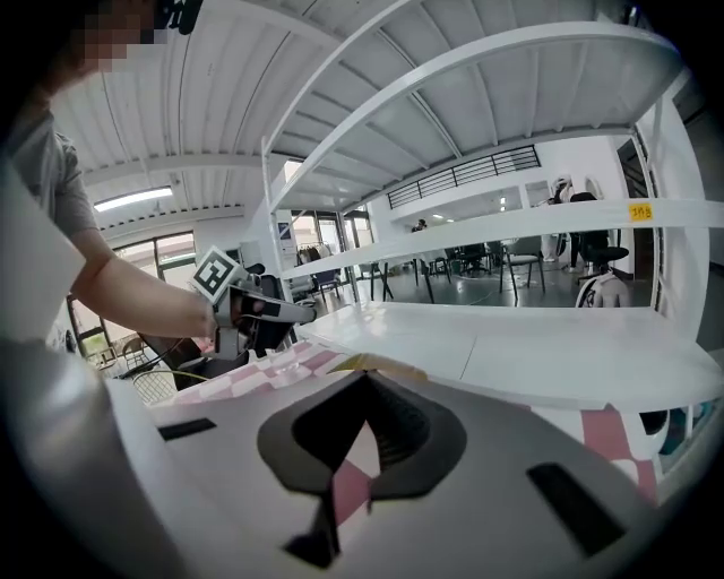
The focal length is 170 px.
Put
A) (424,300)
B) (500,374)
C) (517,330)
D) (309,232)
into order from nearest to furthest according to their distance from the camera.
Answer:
(500,374) → (517,330) → (424,300) → (309,232)

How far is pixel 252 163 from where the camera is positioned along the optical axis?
73.53 inches

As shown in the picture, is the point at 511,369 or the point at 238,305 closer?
the point at 238,305

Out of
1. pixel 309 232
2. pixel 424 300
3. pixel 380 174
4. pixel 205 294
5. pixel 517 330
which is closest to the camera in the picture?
pixel 205 294

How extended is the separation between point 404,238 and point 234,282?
35.3 cm

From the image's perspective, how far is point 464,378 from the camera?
0.387 metres

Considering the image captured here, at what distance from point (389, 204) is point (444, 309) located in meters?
6.821

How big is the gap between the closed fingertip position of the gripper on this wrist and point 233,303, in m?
0.207

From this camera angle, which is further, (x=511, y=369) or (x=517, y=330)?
(x=517, y=330)

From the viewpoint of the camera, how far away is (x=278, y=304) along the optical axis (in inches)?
8.92

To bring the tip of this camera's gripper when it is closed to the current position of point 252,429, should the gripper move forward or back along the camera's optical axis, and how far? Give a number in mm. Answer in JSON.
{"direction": "back", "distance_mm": 66}

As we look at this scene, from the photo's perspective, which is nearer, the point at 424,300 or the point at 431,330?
the point at 431,330

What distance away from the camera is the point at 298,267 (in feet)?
2.747

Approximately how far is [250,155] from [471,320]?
3.153 meters

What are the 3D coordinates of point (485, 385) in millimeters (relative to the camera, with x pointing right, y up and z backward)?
(303, -241, -340)

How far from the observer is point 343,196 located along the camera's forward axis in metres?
1.036

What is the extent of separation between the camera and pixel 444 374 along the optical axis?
1.387ft

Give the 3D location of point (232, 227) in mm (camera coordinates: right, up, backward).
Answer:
(-2932, 1350, -3150)

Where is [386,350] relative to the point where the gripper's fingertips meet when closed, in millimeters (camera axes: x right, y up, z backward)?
(90, -178, -508)

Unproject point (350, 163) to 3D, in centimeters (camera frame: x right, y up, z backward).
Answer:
(-6.3, 56.8, -67.5)

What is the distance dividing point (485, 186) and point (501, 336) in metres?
5.936

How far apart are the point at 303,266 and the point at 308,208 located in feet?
1.783

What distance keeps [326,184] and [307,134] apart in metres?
0.443

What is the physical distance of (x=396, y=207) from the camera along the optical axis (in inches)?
251.87

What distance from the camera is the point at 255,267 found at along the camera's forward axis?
1.538 m

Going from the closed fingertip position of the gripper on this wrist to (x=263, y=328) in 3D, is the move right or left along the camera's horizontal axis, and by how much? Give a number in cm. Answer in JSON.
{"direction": "left", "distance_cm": 15.4}

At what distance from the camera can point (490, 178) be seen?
13.114ft
